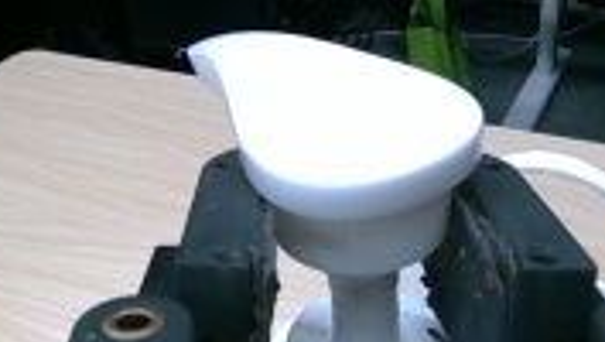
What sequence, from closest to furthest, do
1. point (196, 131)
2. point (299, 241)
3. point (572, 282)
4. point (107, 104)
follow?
1. point (572, 282)
2. point (299, 241)
3. point (196, 131)
4. point (107, 104)

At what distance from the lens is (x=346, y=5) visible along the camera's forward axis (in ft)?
7.175

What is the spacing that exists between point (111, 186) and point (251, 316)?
0.530 metres

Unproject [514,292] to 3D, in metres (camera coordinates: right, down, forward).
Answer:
(0.022, 0.012, 0.077)

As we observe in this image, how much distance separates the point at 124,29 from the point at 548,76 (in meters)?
1.050

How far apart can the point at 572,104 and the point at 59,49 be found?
120.9cm

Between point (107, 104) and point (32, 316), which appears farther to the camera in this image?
point (107, 104)

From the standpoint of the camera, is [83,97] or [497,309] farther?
[83,97]

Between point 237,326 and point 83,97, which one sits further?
point 83,97

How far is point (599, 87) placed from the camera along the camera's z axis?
1.811 metres

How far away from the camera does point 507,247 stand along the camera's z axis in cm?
8.1

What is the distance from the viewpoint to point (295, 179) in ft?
0.294

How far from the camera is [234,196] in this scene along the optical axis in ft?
0.304

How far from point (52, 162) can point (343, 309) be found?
1.818 feet

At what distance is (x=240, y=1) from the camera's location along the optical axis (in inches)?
72.63

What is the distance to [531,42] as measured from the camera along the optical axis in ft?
6.615

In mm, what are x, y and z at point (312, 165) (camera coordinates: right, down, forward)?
(1, -1, 90)

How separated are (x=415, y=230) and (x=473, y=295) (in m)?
0.011

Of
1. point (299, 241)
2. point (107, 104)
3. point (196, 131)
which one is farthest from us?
point (107, 104)

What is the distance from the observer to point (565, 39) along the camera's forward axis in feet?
6.606

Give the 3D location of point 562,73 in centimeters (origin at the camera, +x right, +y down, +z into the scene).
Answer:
(65.3, -24.6, 187.4)

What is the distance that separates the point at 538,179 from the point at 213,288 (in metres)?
0.500

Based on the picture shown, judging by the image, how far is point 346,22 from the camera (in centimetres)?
217.0
